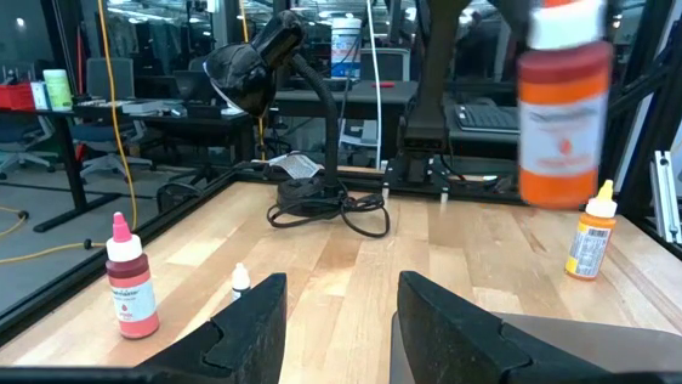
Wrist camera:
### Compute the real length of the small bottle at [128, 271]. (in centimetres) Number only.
11.8

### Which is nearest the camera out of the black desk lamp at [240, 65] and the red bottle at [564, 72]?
red bottle

